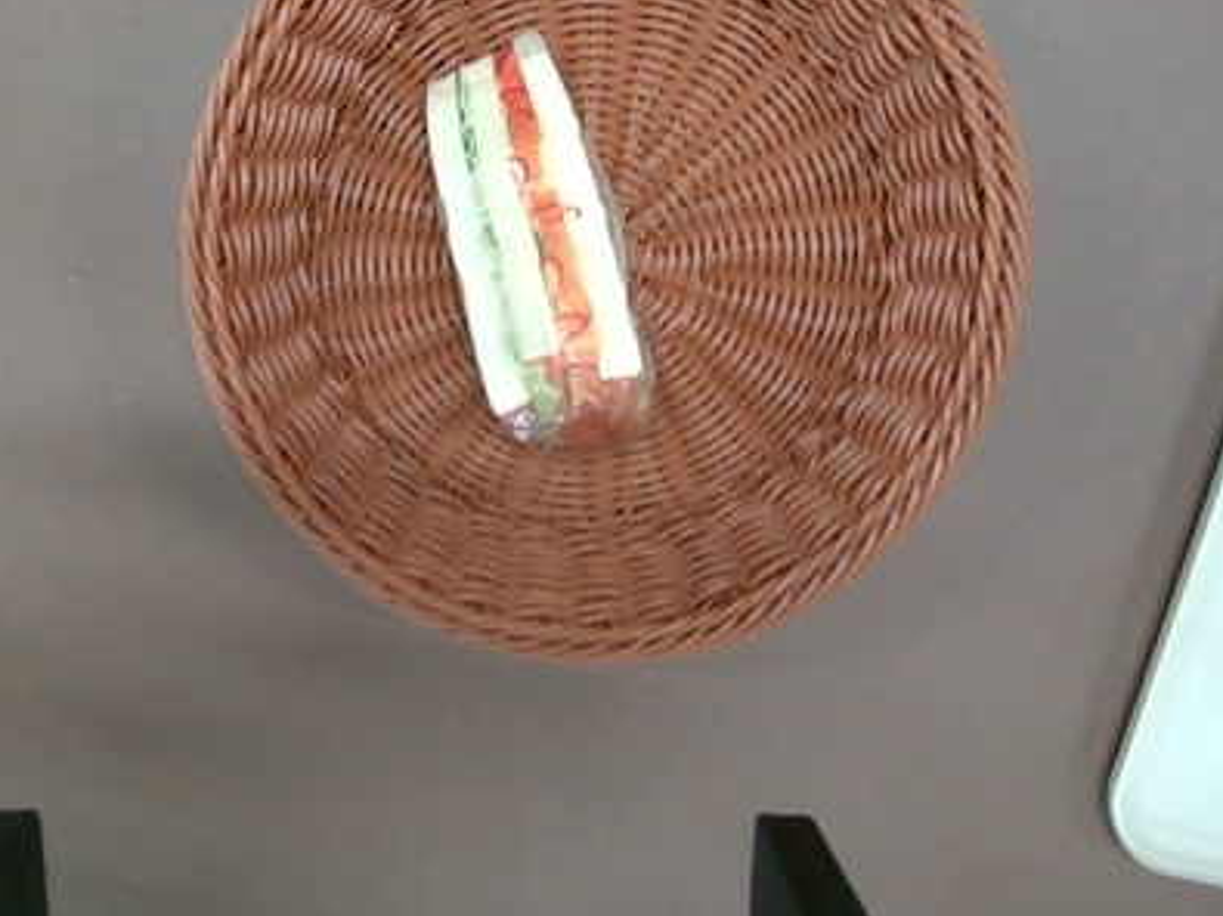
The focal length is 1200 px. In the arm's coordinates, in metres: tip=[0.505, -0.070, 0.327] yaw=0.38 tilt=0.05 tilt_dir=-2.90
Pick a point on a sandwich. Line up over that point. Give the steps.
Sandwich: pixel (534, 246)
Where the gripper would land: (501, 450)
Offset right in the image: about 0.014 m
Offset up in the image: about 0.079 m
Image right, in the arm's axes = (cos(yaw), sin(yaw)) = (cos(0.38), sin(0.38)) = (0.929, 0.371)
Image up, in the arm's axes = (-sin(yaw), cos(yaw)) = (-0.371, 0.929)
Move = offset right * image right + offset up * image up = 0.014 * (0.929, 0.371) + 0.079 * (-0.371, 0.929) = (-0.016, 0.079) m
Goal = tip + move = (0.505, -0.070) + (-0.016, 0.079) = (0.489, 0.009) m
Length of the move = sqrt((-0.016)^2 + 0.079^2) = 0.081 m
Lined up before the move (within 0.02 m)? 0.081 >= 0.02, so no
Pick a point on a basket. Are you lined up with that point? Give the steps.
Basket: pixel (800, 153)
Where the gripper would land: (501, 450)
Offset right in the image: about 0.112 m
Offset up in the image: about 0.114 m
Image right, in the arm's axes = (cos(yaw), sin(yaw)) = (cos(0.38), sin(0.38)) = (0.929, 0.371)
Image up, in the arm's axes = (-sin(yaw), cos(yaw)) = (-0.371, 0.929)
Move = offset right * image right + offset up * image up = 0.112 * (0.929, 0.371) + 0.114 * (-0.371, 0.929) = (0.062, 0.147) m
Goal = tip + move = (0.505, -0.070) + (0.062, 0.147) = (0.567, 0.077) m
Length of the move = sqrt(0.062^2 + 0.147^2) = 0.160 m
Lined up (within 0.02 m)? 0.160 >= 0.02, so no
